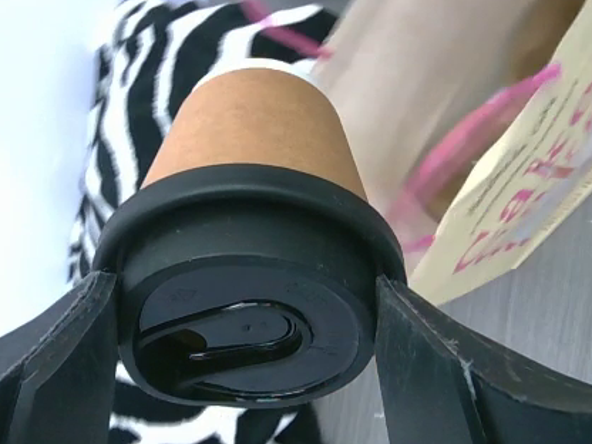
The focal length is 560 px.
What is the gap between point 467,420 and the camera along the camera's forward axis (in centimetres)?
8.4

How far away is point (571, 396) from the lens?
0.232 ft

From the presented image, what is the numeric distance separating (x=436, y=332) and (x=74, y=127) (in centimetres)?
65.5

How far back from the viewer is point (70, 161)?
672 mm

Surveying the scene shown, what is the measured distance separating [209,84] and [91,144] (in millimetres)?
506

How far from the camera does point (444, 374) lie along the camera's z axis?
9.3 cm

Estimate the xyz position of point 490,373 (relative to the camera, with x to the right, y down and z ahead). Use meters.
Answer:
(0.028, 0.022, 0.083)

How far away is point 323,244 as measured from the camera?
5.25 inches

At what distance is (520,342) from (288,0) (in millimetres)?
449

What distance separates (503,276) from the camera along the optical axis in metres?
0.493

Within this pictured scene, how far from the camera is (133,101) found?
0.575m

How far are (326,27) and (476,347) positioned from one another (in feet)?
1.541

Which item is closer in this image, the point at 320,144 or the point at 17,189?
the point at 320,144

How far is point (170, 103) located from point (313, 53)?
146 millimetres

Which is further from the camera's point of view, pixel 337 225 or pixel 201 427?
pixel 201 427

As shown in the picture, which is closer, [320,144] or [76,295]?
[76,295]

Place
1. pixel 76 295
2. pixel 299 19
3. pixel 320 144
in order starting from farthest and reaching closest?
pixel 299 19
pixel 320 144
pixel 76 295

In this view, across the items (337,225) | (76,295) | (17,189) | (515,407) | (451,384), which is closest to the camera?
(515,407)

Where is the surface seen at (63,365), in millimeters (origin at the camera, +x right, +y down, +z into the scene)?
(-40, 25, 94)

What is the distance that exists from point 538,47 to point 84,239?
51.0 cm

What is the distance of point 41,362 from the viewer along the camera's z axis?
8.6 centimetres

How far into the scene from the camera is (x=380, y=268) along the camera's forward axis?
0.147 metres

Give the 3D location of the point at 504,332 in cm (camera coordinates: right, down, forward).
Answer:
(17.8, 9.5, 49.1)
